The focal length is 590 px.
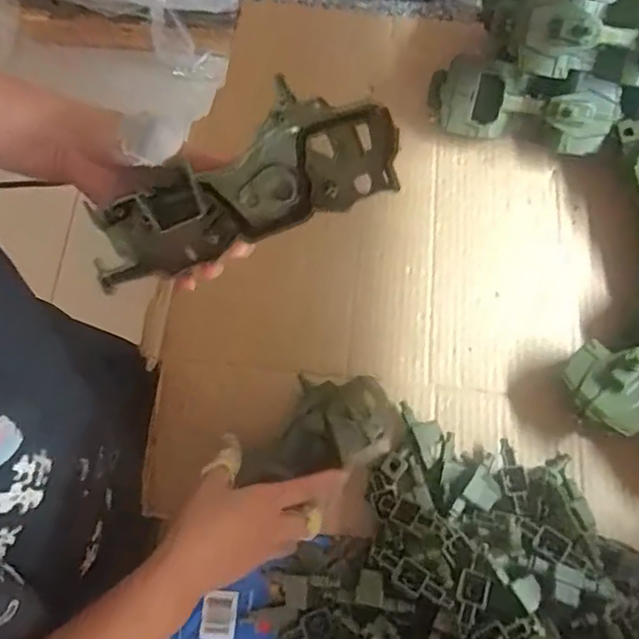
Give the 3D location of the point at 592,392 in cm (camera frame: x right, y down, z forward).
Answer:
(22.6, 6.0, 48.5)

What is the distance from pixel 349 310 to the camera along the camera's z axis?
57.0 cm

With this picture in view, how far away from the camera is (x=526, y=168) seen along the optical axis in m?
0.62

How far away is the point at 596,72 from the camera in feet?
1.88

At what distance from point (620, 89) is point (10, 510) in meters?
0.61

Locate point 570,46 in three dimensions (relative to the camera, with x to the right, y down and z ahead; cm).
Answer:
(22.1, -24.1, 50.7)

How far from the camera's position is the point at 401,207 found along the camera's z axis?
2.023 ft

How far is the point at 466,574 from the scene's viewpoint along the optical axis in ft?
1.46

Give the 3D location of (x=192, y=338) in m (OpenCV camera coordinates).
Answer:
(-0.120, 0.018, 0.561)

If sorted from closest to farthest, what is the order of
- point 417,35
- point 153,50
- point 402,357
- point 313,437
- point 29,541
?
point 29,541 → point 313,437 → point 402,357 → point 417,35 → point 153,50

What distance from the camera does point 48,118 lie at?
0.34 m

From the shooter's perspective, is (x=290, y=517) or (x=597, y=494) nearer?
(x=290, y=517)

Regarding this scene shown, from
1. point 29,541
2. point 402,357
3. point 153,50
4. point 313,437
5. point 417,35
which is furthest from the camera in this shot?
point 153,50

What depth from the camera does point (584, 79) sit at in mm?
569

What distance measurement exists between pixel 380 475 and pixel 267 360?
14.7 centimetres

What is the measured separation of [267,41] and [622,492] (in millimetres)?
630

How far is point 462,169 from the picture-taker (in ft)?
2.04

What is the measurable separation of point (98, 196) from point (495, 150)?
0.42 m

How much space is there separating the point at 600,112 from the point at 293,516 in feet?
1.56

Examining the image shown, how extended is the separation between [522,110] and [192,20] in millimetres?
1134

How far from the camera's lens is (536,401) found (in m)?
0.54

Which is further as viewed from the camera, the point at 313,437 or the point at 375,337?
the point at 375,337
